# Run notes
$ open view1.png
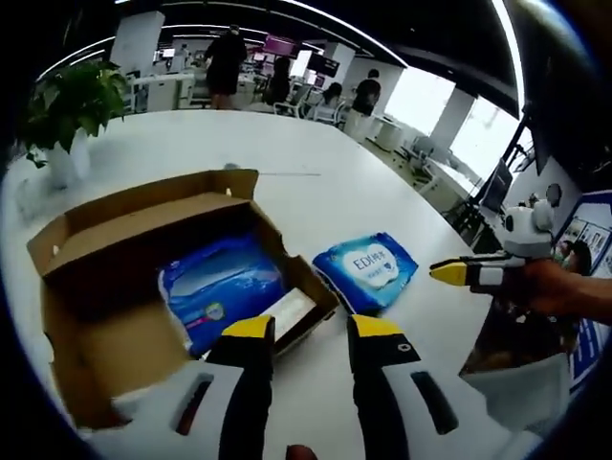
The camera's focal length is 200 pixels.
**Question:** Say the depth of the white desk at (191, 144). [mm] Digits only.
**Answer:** 459

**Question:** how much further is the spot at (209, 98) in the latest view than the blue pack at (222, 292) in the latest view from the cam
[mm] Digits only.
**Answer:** 1957

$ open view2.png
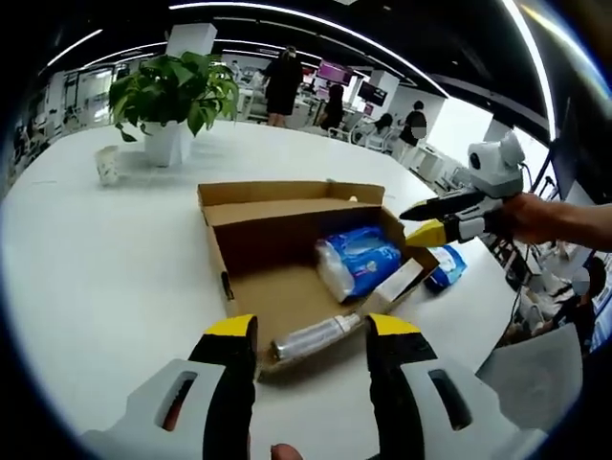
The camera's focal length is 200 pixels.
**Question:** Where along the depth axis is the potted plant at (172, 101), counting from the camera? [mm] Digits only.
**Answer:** 280

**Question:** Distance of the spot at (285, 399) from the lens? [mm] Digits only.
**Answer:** 155

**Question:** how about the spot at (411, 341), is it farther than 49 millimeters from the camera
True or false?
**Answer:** true

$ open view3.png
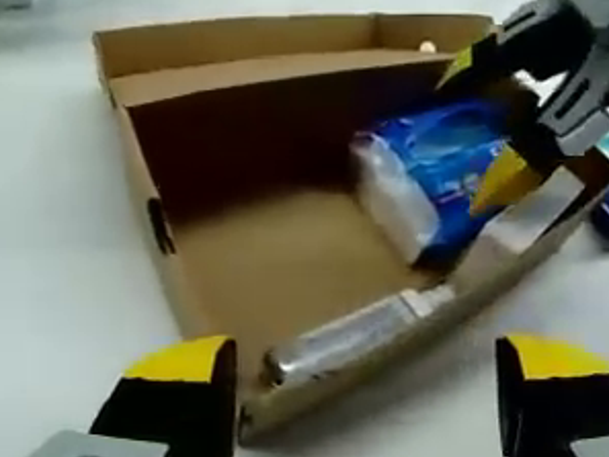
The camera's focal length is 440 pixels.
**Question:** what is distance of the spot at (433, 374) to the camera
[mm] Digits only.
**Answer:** 237

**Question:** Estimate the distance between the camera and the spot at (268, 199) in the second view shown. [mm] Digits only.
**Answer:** 387

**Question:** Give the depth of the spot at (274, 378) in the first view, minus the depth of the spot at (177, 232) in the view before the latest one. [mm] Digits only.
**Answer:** -105

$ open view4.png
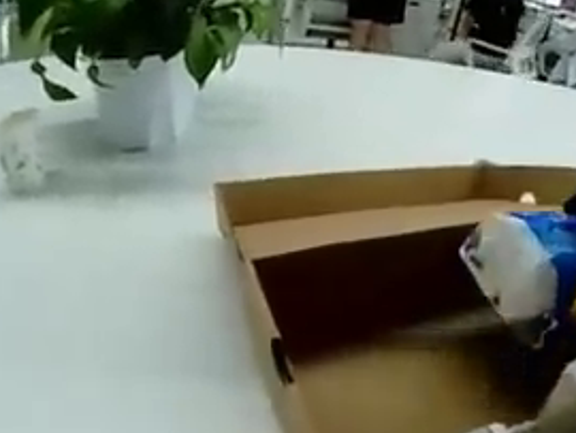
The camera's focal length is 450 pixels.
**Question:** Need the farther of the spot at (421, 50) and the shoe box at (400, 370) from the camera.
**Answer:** spot at (421, 50)

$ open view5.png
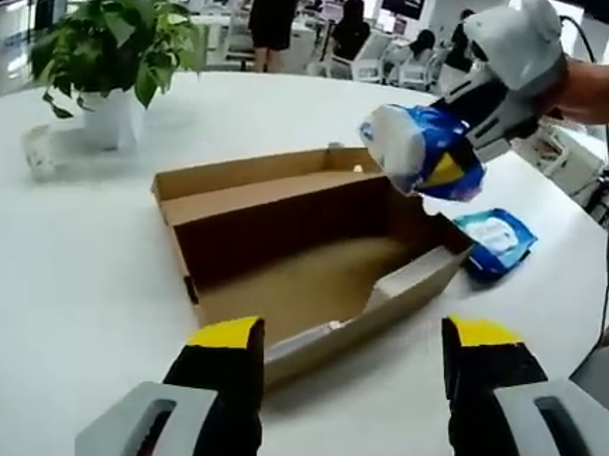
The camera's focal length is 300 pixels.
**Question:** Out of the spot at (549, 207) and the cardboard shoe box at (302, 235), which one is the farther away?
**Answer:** spot at (549, 207)

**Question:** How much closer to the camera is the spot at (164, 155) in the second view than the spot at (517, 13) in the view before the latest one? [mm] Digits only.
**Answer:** 2064

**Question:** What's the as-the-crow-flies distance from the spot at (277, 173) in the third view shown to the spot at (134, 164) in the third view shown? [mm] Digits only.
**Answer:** 131

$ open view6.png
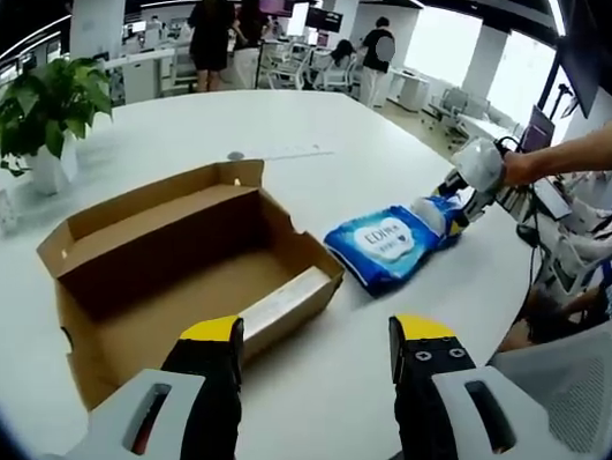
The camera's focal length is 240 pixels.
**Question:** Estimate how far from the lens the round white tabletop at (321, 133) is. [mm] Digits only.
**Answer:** 682

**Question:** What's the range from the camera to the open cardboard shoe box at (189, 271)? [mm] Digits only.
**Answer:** 298

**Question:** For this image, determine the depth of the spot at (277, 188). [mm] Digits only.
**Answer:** 459

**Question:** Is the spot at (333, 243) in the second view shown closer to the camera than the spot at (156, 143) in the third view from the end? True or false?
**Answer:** true

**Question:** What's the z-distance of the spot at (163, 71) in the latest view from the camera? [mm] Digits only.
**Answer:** 2213

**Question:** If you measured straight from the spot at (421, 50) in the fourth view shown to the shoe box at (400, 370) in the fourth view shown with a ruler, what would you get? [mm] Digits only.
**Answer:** 3136

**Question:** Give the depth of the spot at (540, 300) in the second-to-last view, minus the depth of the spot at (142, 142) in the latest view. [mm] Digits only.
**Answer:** -163

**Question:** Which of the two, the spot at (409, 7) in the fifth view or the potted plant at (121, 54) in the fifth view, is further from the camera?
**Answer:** spot at (409, 7) in the fifth view

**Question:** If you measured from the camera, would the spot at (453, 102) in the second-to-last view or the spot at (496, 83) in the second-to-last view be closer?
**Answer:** spot at (496, 83) in the second-to-last view

